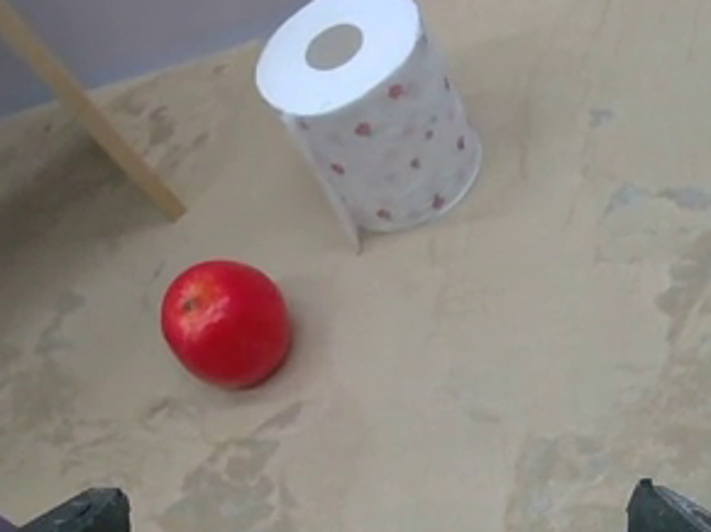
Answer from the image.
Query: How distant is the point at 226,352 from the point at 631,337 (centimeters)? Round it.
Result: 24
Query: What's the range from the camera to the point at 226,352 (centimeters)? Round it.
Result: 58
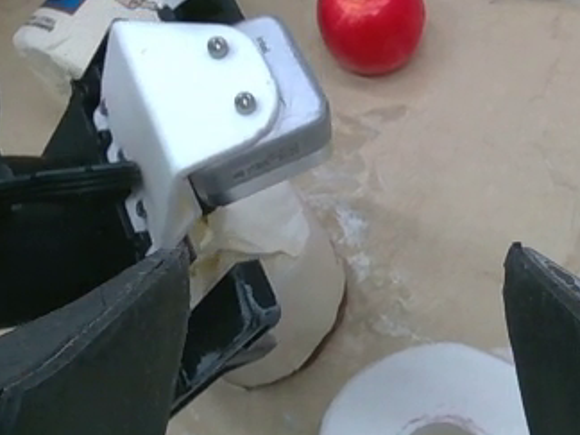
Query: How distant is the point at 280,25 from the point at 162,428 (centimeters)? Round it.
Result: 11
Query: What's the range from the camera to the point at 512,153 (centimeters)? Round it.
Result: 47
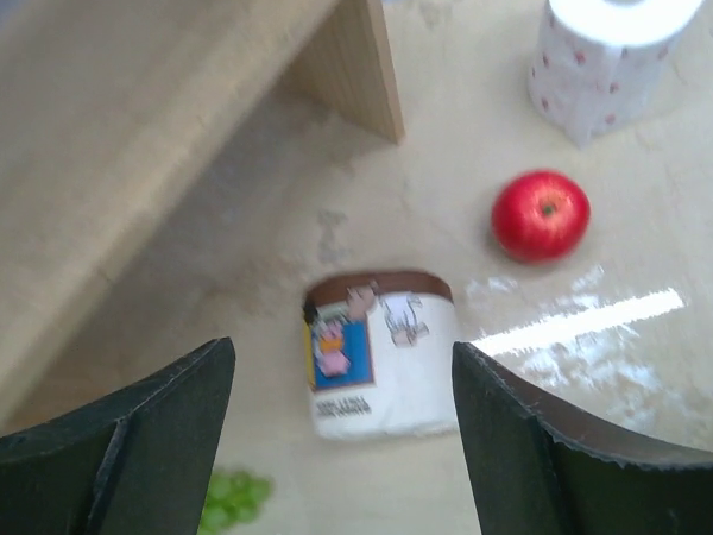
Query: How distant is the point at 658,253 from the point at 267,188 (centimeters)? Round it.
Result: 37
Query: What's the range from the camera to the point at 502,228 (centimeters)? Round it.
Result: 37
